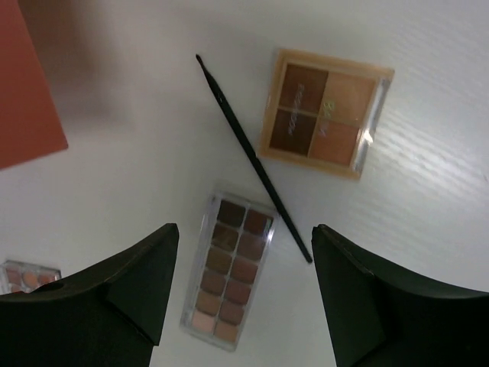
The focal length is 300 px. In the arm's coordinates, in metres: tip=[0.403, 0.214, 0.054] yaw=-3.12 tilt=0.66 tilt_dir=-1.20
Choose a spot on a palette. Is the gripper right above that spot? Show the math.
Palette: pixel (326, 99)
Where the gripper would land: (269, 195)
Error right in the picture ≈ 0.035 m
Error up in the picture ≈ 0.064 m
Picture right, in the arm's axes = (cos(yaw), sin(yaw)) = (cos(-3.12), sin(-3.12)) = (-1.000, -0.022)
Picture up, in the arm's axes = (-sin(yaw), cos(yaw)) = (0.022, -1.000)
Move = error right · picture right + error up · picture up = 0.035 · (-1.000, -0.022) + 0.064 · (0.022, -1.000) = (-0.034, -0.065) m
Target = tip + move = (0.403, 0.214) + (-0.034, -0.065) = (0.369, 0.149) m
Distance to move = √((-0.034)² + (-0.065)²) = 0.073 m
Lined up (within 0.02 m)? 0.073 ≥ 0.02, so no
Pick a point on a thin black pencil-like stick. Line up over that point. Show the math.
Thin black pencil-like stick: pixel (225, 106)
Where the gripper would land: (269, 195)
Error right in the picture ≈ -0.031 m
Error up in the picture ≈ 0.061 m
Picture right, in the arm's axes = (cos(yaw), sin(yaw)) = (cos(-3.12), sin(-3.12)) = (-1.000, -0.022)
Picture up, in the arm's axes = (-sin(yaw), cos(yaw)) = (0.022, -1.000)
Move = error right · picture right + error up · picture up = -0.031 · (-1.000, -0.022) + 0.061 · (0.022, -1.000) = (0.032, -0.060) m
Target = tip + move = (0.403, 0.214) + (0.032, -0.060) = (0.435, 0.154) m
Distance to move = √(0.032² + (-0.060)²) = 0.068 m
Lined up before the move (within 0.02 m)? 0.068 ≥ 0.02, so no
